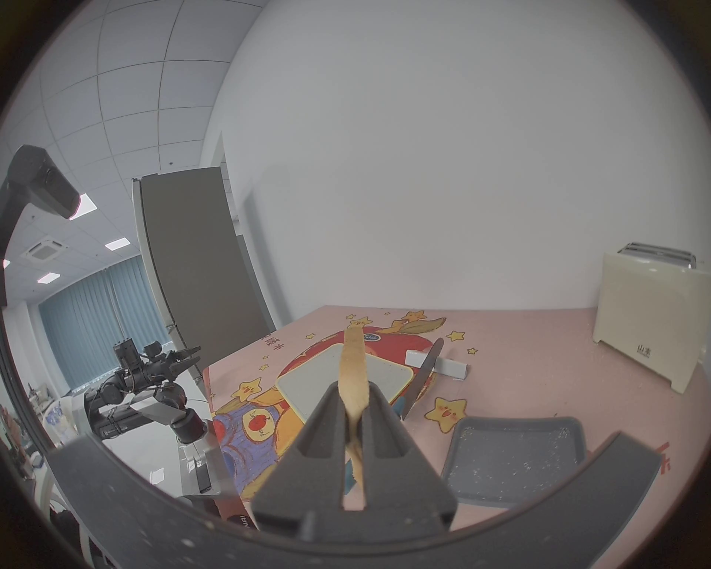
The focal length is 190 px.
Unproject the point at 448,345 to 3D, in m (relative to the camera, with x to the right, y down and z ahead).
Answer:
(0.193, 0.131, 0.365)

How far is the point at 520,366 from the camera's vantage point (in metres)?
0.238

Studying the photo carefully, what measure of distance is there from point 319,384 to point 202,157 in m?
3.167

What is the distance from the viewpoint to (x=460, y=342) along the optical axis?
36.2 centimetres

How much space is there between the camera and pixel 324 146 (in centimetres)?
61.2

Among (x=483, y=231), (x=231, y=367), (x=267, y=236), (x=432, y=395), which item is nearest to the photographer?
(x=432, y=395)

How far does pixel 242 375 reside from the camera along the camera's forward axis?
1.493 ft

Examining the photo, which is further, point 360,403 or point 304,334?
point 304,334

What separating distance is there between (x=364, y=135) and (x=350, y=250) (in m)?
0.393

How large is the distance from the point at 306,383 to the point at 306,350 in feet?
0.512

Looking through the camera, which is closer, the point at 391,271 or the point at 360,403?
the point at 360,403

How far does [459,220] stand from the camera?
0.425 m

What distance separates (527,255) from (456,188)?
0.746 feet

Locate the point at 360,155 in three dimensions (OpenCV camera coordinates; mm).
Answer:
(14, -400, 537)

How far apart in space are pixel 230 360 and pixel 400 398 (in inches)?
24.40

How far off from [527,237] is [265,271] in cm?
141.9

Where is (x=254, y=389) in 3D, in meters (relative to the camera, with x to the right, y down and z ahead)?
(-0.239, 0.252, 0.386)

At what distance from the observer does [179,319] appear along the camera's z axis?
2.390ft

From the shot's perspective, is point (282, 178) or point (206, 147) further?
point (206, 147)

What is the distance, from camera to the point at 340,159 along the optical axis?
0.590 metres

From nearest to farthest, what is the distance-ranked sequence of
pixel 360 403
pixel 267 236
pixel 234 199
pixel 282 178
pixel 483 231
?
pixel 360 403 → pixel 483 231 → pixel 282 178 → pixel 267 236 → pixel 234 199

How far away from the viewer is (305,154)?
68.6cm

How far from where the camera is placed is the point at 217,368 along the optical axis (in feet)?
1.733
